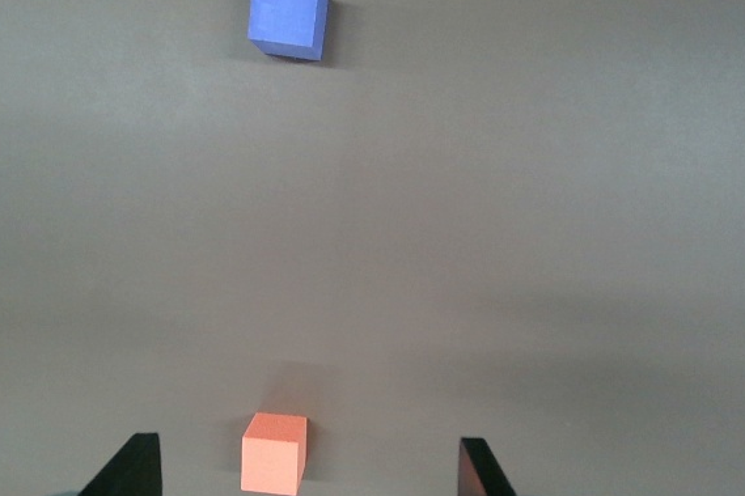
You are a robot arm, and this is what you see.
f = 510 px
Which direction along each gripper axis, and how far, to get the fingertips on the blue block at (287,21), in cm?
Shift 4cm left, 24cm up and 31cm forward.
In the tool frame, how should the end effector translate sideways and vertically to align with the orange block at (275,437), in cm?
Shift 6cm left and 17cm down.
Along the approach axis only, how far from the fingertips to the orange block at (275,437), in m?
About 0.36m along the axis.
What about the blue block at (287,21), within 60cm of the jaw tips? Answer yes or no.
Yes.
